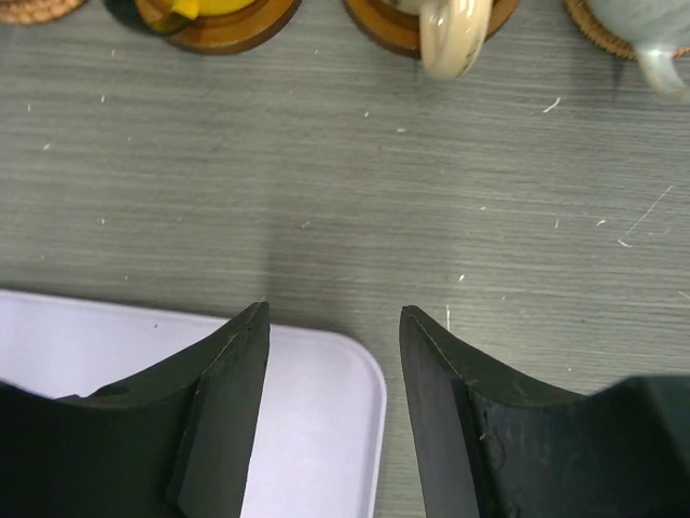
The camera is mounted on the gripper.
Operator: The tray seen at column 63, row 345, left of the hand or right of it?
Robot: Left.
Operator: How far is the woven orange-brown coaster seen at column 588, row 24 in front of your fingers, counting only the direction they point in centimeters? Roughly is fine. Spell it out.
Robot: Seventeen centimetres.
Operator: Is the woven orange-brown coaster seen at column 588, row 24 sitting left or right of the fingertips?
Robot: Right.
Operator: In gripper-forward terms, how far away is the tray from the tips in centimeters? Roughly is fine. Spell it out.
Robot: Four centimetres.
